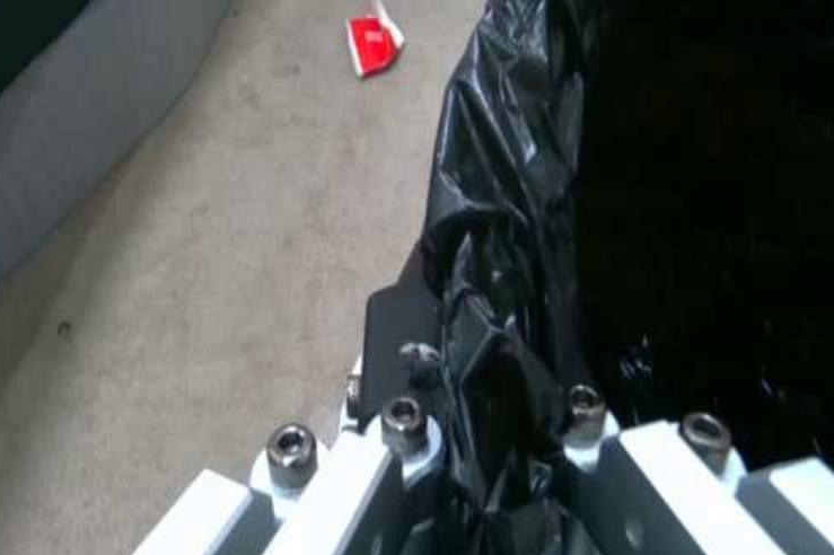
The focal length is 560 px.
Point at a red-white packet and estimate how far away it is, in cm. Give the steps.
Location: (377, 41)
Edge pixels: (350, 48), (393, 22)
Size in pixels = sqrt((393 - 350)^2 + (48 - 22)^2) = 50 px
True size ≈ 8.8 cm
Depth = focal length * true size / size in pixels = 560 * 8.8 / 50 = 98.6 cm
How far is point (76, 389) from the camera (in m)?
0.609
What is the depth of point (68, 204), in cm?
78.9
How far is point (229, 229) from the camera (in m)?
0.744
